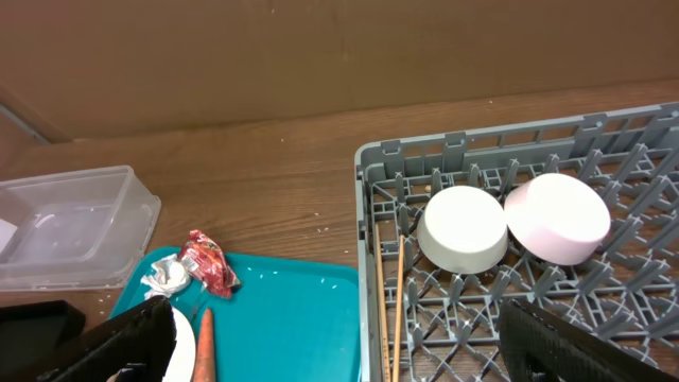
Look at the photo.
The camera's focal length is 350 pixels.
do i go right to grab the small white bowl near <463, 226>?
1) Yes 2) No
1
Forward gap along the tool axis between gripper tips and the small white bowl near <463, 226>?
1) 0.15m 2) 0.30m
2
